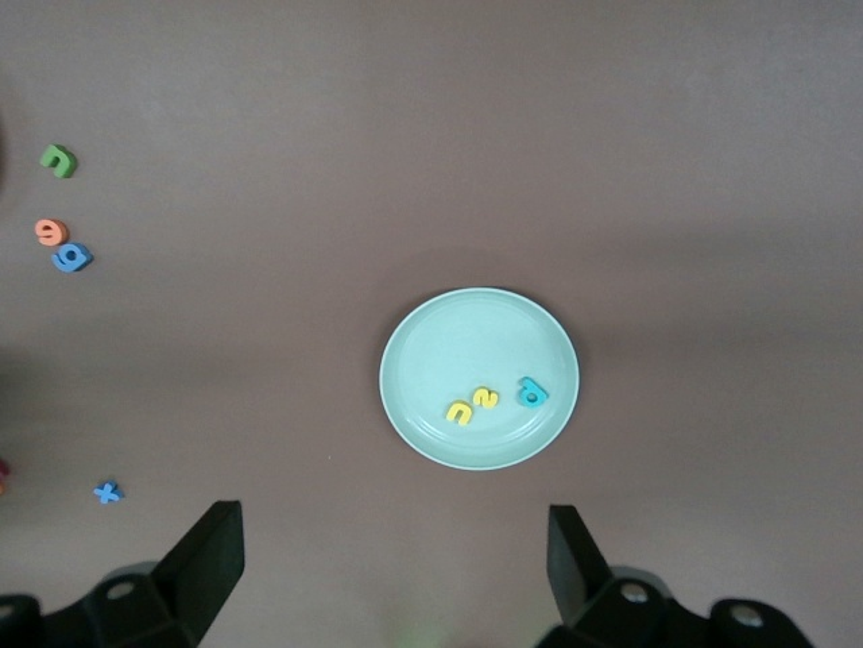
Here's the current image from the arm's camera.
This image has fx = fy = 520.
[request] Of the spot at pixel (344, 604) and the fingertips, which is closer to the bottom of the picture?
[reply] the spot at pixel (344, 604)
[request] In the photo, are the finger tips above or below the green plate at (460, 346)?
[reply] below
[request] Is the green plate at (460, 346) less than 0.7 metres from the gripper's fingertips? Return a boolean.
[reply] true
